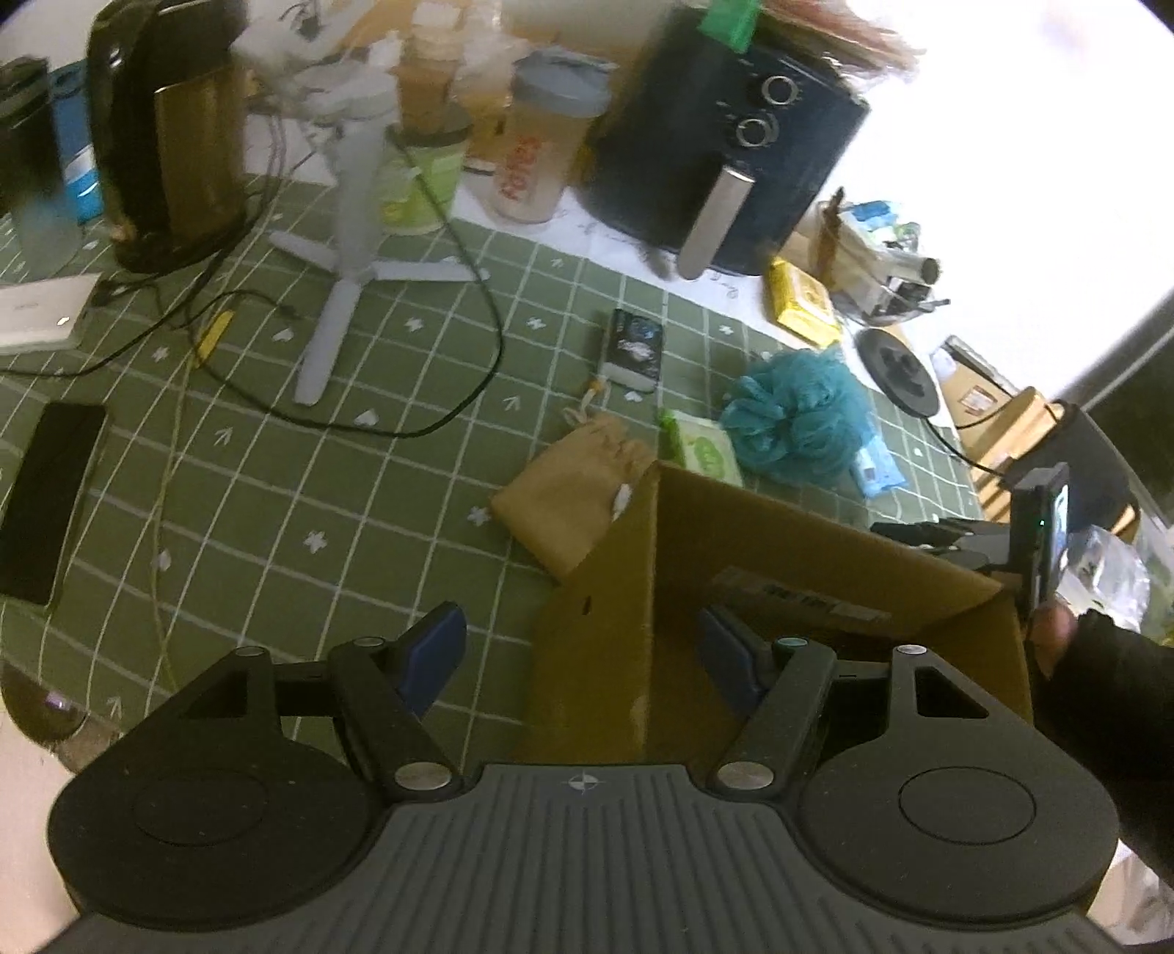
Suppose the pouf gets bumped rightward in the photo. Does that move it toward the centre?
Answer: no
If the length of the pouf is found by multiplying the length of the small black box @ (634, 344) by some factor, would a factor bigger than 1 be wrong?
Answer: no
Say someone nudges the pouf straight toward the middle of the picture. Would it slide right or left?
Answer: left
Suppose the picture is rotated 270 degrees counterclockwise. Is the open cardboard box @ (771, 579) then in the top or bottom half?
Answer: bottom
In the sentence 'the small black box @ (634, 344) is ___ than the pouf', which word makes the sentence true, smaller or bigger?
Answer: smaller
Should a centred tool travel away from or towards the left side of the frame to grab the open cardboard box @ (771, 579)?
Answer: away from
